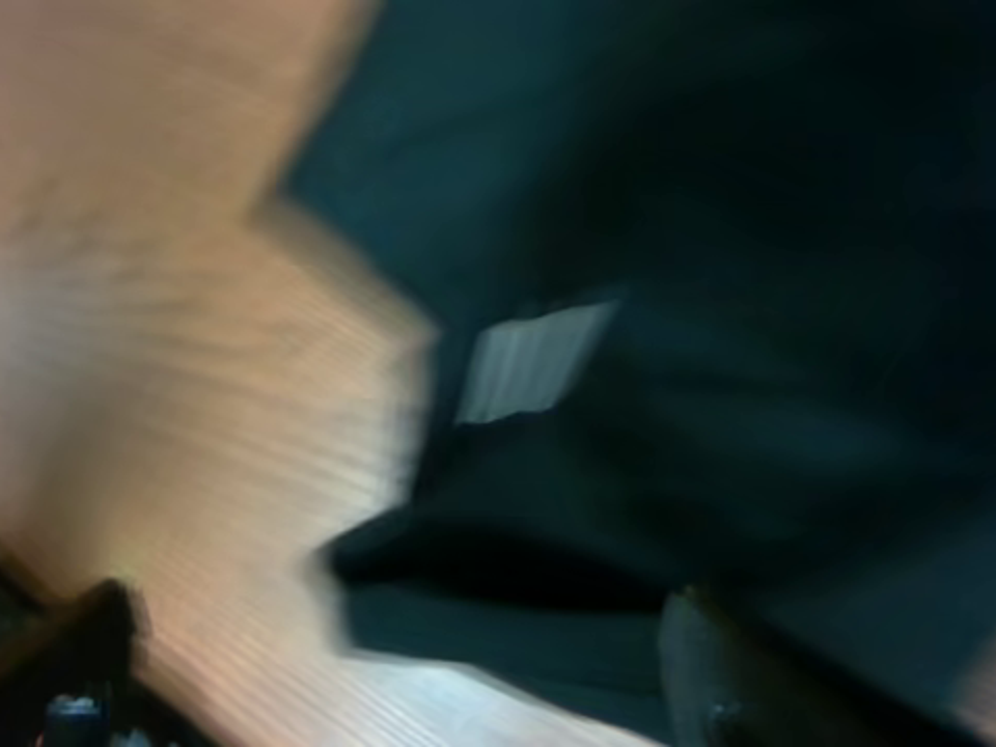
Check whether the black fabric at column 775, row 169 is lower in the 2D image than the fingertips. No.
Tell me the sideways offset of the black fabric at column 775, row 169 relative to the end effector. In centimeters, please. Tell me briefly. Close to 9.2 cm to the right.
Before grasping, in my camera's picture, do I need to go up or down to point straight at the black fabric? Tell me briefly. Move up in the image.
